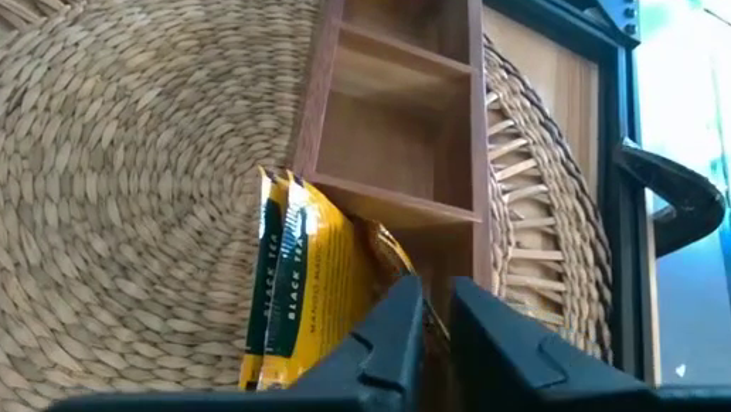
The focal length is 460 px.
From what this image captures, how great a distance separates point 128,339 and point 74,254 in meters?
0.04

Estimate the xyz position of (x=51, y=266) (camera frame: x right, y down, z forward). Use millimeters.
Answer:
(-112, 22, 171)

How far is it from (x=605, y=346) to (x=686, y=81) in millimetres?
2371

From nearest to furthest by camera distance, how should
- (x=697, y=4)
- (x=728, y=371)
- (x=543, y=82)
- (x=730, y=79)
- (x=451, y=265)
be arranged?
(x=451, y=265)
(x=543, y=82)
(x=728, y=371)
(x=730, y=79)
(x=697, y=4)

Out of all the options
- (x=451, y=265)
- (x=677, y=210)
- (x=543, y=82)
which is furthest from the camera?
(x=543, y=82)

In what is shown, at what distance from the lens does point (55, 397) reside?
154mm

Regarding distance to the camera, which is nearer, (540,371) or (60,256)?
(540,371)

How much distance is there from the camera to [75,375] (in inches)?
6.23

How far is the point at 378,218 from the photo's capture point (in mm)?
166

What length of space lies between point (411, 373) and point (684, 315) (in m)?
1.70

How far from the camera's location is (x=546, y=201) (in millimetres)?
257

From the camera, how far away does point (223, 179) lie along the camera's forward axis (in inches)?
8.06

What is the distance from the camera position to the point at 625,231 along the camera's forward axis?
0.25 meters

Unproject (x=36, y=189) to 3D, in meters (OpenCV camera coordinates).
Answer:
(-0.124, -0.006, 0.181)

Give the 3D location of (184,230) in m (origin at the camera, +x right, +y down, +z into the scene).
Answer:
(-0.073, 0.010, 0.190)

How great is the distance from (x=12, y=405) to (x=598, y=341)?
0.24 meters

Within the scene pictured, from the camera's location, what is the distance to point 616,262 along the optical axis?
9.63 inches

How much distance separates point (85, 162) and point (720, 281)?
1.91 metres

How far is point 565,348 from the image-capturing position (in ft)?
0.22

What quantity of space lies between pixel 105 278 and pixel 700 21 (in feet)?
9.93

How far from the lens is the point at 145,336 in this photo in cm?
16.9

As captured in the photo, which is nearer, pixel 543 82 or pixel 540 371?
pixel 540 371

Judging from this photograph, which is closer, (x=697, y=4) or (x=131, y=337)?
(x=131, y=337)
